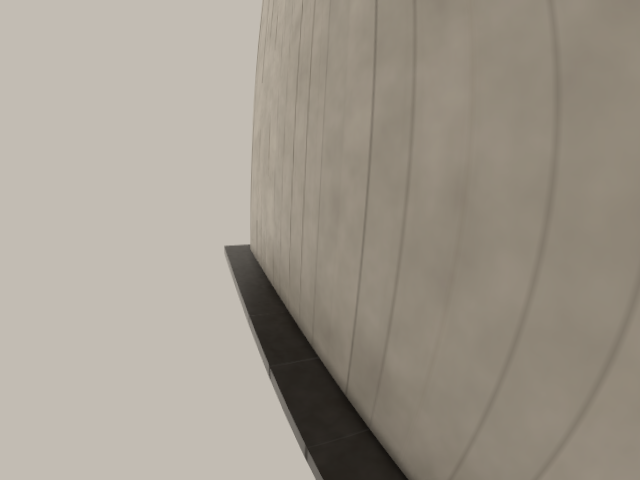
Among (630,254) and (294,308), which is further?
(294,308)

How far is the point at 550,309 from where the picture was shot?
0.26 meters

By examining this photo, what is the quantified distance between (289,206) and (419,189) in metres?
0.67

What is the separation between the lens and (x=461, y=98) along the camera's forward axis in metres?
0.35

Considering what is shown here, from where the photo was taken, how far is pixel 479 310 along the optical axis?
352 millimetres

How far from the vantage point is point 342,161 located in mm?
681

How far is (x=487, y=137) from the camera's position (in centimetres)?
32.3

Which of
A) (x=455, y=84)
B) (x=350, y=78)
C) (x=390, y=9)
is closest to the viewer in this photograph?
(x=455, y=84)

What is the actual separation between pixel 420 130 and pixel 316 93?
0.46 meters

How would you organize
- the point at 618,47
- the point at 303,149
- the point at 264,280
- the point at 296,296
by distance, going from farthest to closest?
the point at 264,280 > the point at 296,296 > the point at 303,149 > the point at 618,47

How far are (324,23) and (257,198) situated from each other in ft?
3.29

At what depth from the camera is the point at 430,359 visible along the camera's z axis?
0.44m

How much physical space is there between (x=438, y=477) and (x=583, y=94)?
57.0cm

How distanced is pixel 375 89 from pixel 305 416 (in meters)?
0.71

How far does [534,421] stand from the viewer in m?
0.26

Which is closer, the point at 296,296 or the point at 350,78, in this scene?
the point at 350,78

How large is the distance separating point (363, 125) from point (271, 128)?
30.59 inches

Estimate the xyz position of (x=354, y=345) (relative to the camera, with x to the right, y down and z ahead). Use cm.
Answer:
(7.7, 23.4, 67.1)

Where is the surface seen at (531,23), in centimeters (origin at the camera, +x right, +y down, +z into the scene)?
(22.9, -23.5, 23.0)

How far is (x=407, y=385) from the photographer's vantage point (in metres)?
0.49

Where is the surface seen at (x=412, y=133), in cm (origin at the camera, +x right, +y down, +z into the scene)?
(14.3, -16.4, 45.3)

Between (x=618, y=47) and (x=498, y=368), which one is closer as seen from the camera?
(x=618, y=47)

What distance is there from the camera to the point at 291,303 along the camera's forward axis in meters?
1.11
